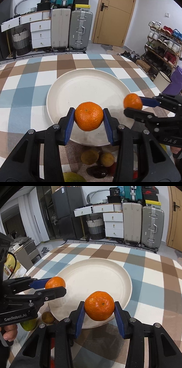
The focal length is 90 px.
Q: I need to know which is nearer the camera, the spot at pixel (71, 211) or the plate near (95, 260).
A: The plate near (95, 260) is nearer.
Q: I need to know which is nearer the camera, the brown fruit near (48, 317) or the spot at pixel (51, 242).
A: The brown fruit near (48, 317) is nearer.
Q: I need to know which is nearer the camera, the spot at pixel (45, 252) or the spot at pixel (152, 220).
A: The spot at pixel (152, 220) is nearer.
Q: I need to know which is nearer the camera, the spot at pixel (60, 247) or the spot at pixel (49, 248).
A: The spot at pixel (60, 247) is nearer.
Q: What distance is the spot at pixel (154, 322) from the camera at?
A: Close to 12.4 centimetres.
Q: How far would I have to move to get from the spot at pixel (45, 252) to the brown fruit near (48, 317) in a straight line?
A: Roughly 232.5 centimetres.
